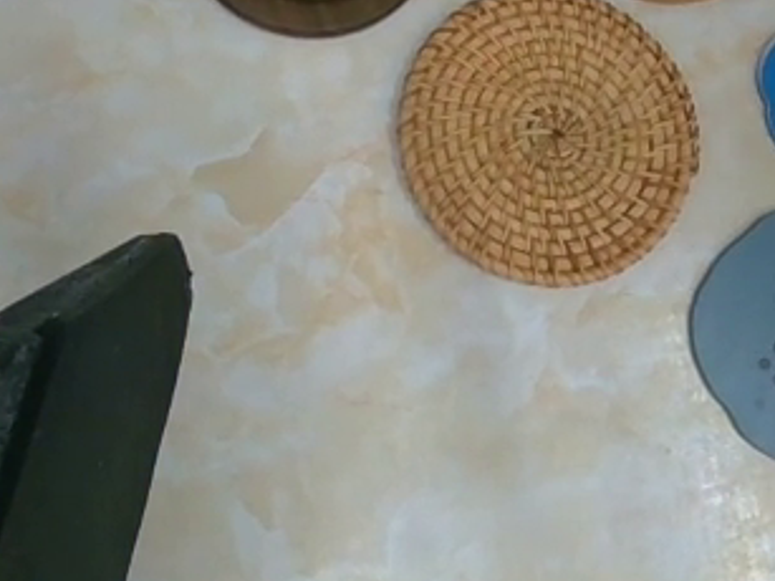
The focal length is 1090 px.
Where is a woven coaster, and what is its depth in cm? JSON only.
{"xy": [549, 147], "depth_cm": 38.1}
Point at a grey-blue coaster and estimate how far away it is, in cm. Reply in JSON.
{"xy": [751, 342], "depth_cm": 38.2}
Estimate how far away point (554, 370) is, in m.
0.368
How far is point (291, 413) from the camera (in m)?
0.348
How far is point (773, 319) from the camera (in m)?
0.386
